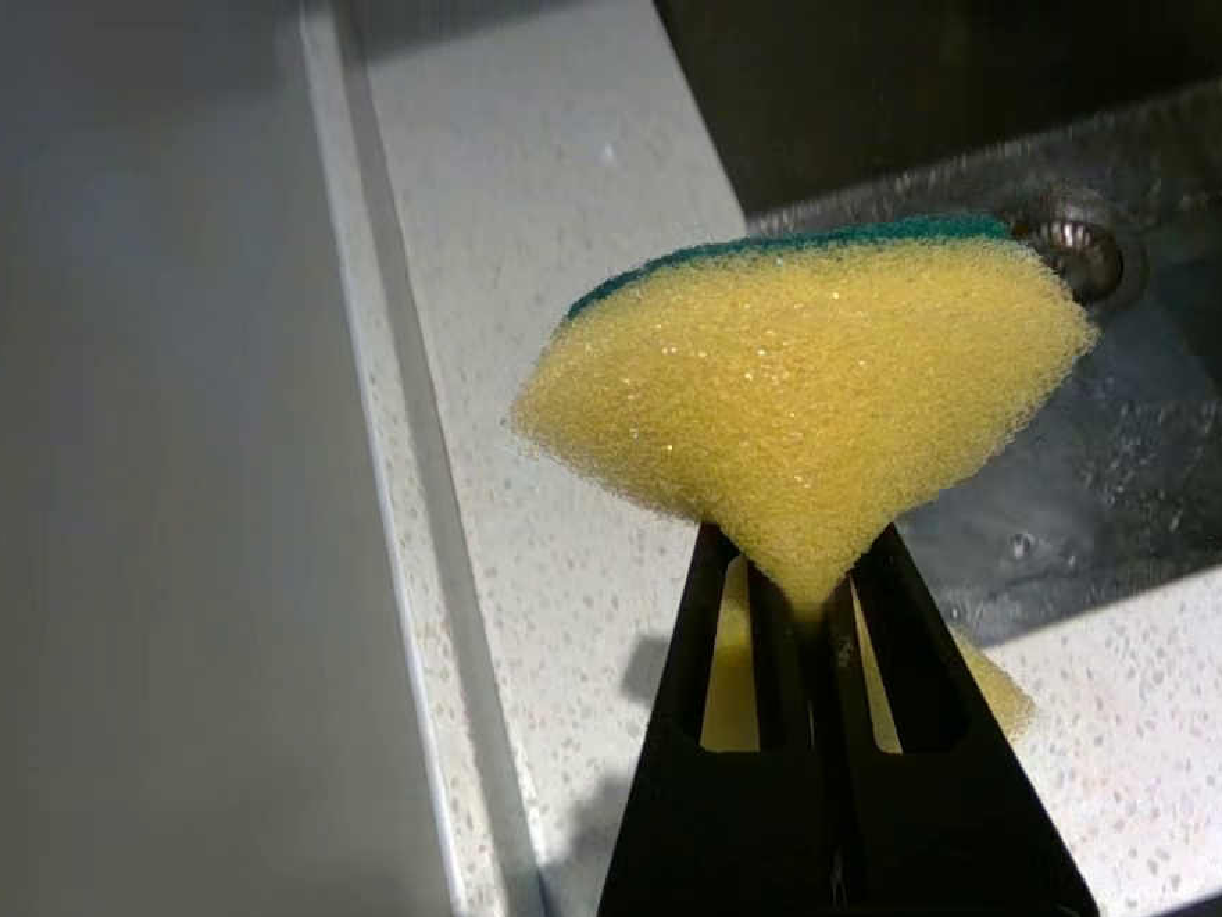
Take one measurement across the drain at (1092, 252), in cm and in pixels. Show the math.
True size ≈ 10.3 cm
Endpoints: (1036, 193), (1135, 297)
Apparent size = sqrt((1135 - 1036)^2 + (297 - 193)^2) = 144 px
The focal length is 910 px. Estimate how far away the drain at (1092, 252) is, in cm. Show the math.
Distance from the camera = focal length * true size / apparent size = 910 * 10.3 / 144 = 65.1 cm
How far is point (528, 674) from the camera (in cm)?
32.2
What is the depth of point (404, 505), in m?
0.306
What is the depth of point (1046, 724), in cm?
30.1
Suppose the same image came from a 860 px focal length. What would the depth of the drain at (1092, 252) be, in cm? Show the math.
Distance from the camera = focal length * true size / apparent size = 860 * 10.3 / 144 = 61.5 cm
